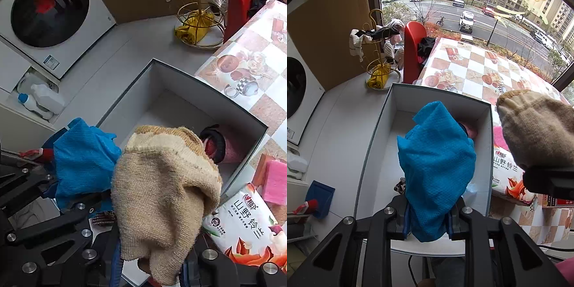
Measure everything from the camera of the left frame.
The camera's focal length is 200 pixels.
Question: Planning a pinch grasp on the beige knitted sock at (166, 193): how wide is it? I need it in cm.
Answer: It's about 4.8 centimeters across.

